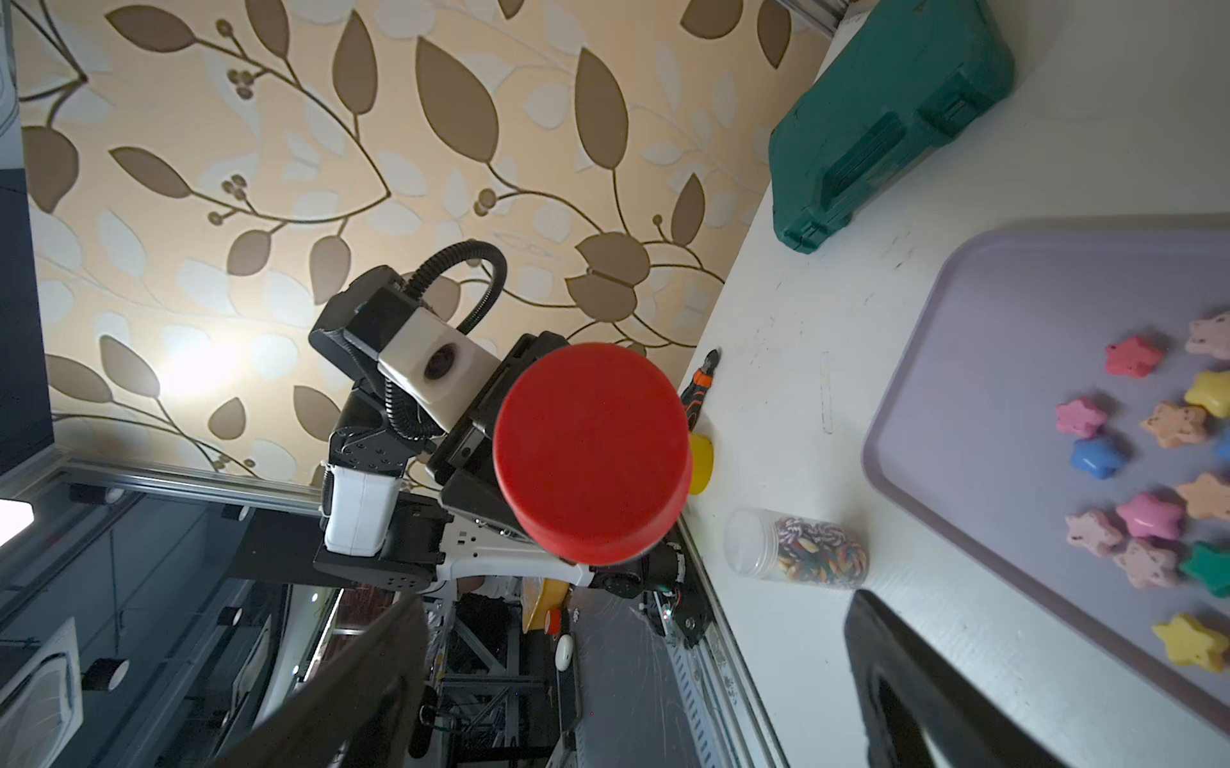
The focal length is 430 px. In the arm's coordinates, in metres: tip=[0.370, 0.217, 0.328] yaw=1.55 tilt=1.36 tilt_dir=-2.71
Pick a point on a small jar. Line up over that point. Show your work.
Small jar: pixel (779, 548)
Where the gripper would land: (1206, 669)
Error right in the picture ≈ -0.175 m
Error up in the picture ≈ 0.083 m
Picture right, in the arm's axes = (cos(yaw), sin(yaw)) = (cos(1.55), sin(1.55)) = (0.021, 1.000)
Picture up, in the arm's axes = (-sin(yaw), cos(yaw)) = (-1.000, 0.021)
Move = error right * picture right + error up * picture up = -0.175 * (0.021, 1.000) + 0.083 * (-1.000, 0.021) = (-0.087, -0.173) m
Goal = tip + move = (0.370, 0.217) + (-0.087, -0.173) = (0.283, 0.044) m
Length of the move = sqrt((-0.087)^2 + (-0.173)^2) = 0.194 m
Lined up already (within 0.02 m)? 0.194 >= 0.02, so no
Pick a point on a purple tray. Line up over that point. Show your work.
Purple tray: pixel (1035, 297)
Where the gripper would land: (1206, 669)
Error right in the picture ≈ 0.027 m (measured in the arm's xy plane; from this camera angle, the point appears left of the landing spot)
Error up in the picture ≈ 0.212 m
Picture right, in the arm's axes = (cos(yaw), sin(yaw)) = (cos(1.55), sin(1.55)) = (0.021, 1.000)
Picture up, in the arm's axes = (-sin(yaw), cos(yaw)) = (-1.000, 0.021)
Move = error right * picture right + error up * picture up = 0.027 * (0.021, 1.000) + 0.212 * (-1.000, 0.021) = (-0.211, 0.031) m
Goal = tip + move = (0.370, 0.217) + (-0.211, 0.031) = (0.159, 0.248) m
Length of the move = sqrt((-0.211)^2 + 0.031^2) = 0.213 m
Lined up already (within 0.02 m)? 0.213 >= 0.02, so no
